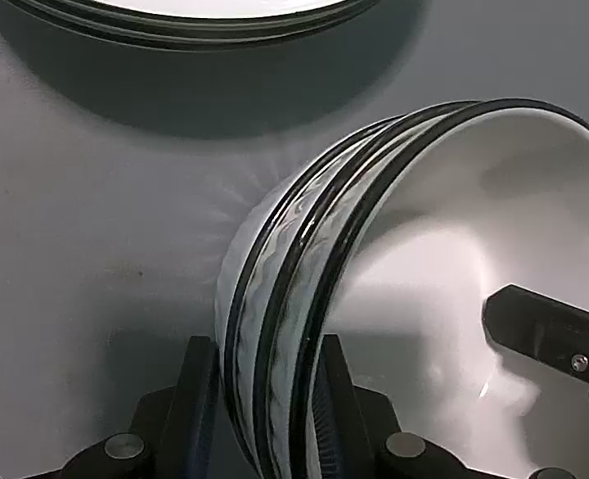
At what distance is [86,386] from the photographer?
0.462 ft

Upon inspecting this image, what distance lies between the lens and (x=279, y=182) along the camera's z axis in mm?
158

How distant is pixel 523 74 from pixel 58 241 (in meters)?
0.196

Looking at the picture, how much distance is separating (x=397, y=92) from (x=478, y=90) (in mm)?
42

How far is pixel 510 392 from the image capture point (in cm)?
14.1

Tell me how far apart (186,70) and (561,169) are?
0.361ft

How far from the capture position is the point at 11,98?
124 millimetres

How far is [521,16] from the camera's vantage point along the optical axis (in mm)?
195

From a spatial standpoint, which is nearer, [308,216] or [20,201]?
[308,216]

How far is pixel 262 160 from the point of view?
155 mm

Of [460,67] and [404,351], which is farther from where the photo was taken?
[460,67]

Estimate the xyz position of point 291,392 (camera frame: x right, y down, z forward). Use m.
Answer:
(0.000, 0.027, 0.085)

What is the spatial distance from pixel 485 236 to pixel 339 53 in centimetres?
7.7

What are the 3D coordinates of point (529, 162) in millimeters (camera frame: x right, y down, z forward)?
(60, -19, 116)

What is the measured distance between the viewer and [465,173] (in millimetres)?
130

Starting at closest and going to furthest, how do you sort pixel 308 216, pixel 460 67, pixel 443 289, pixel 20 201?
pixel 308 216 < pixel 20 201 < pixel 443 289 < pixel 460 67

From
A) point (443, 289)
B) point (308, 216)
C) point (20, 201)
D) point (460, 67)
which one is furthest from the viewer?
point (460, 67)

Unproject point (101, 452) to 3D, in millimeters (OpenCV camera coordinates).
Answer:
(-30, 34, 71)

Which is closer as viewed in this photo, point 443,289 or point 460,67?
point 443,289

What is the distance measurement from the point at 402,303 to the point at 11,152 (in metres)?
0.123

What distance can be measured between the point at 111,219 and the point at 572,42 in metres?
0.227

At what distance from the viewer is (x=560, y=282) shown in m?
0.135

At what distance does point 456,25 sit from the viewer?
181mm
